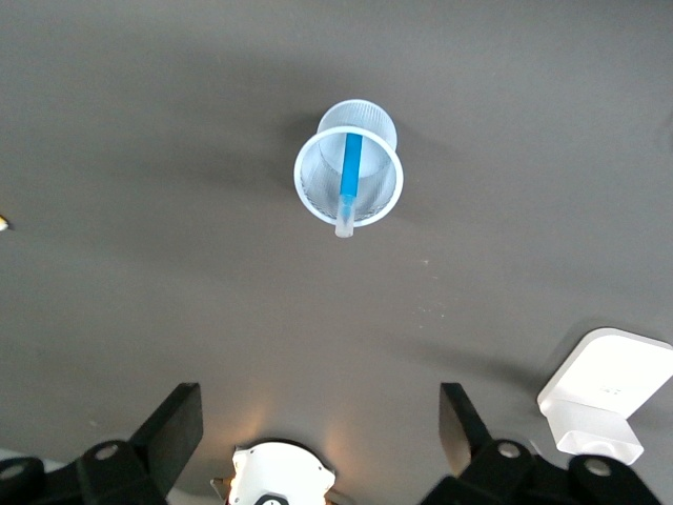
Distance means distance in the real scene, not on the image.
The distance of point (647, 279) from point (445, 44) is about thirty-five centimetres.
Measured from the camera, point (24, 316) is sixty-three centimetres away.
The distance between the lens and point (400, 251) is forty-nine centimetres.
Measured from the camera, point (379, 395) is sixty-two centimetres away.
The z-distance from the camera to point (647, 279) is forty-six centimetres.
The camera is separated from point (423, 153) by forty-two centimetres.
